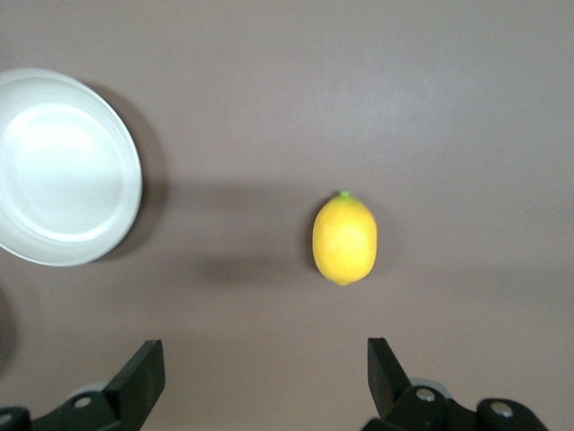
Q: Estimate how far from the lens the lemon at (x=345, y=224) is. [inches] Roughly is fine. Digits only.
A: 12
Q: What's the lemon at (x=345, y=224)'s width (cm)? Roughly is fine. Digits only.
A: 6
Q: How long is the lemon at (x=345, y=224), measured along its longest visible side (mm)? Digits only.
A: 91
